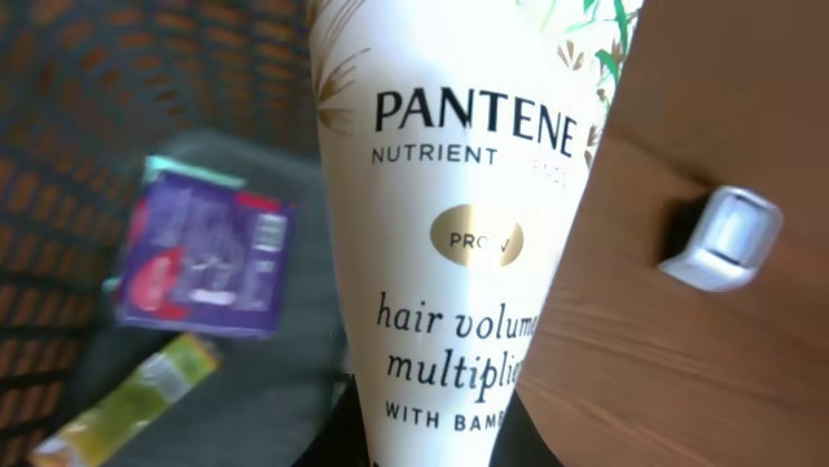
### Is the scanner more than 64 millimeters wide?
Yes.

### In terms of distance from the camera, is the white Pantene tube closer or farther than the scanner?
closer

### Must the scanner go left or right to be in the horizontal centre of the picture?
left

### right or left: where does the white Pantene tube have to go to get to the scanner?
right

